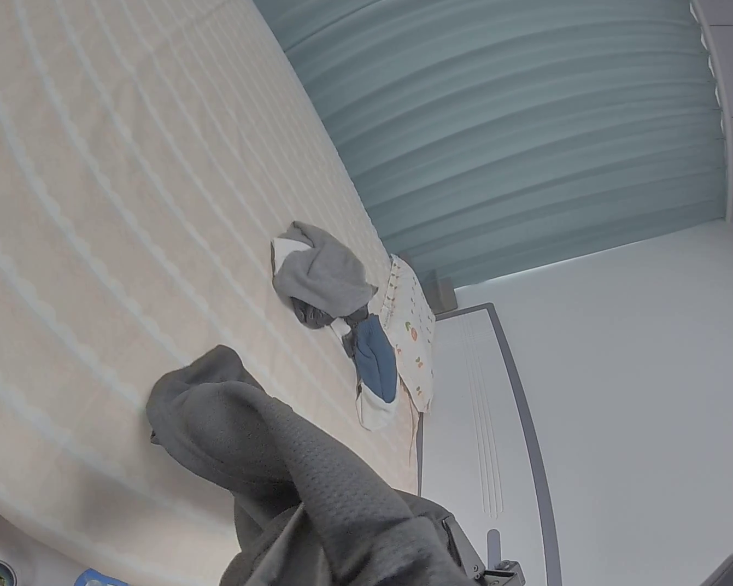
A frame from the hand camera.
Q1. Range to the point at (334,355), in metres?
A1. 0.65 m

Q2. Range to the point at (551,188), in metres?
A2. 1.46 m

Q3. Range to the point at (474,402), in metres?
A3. 1.07 m

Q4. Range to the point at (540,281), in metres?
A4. 1.59 m

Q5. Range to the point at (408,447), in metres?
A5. 0.92 m

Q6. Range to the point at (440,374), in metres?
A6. 1.27 m

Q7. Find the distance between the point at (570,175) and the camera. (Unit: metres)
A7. 1.40 m

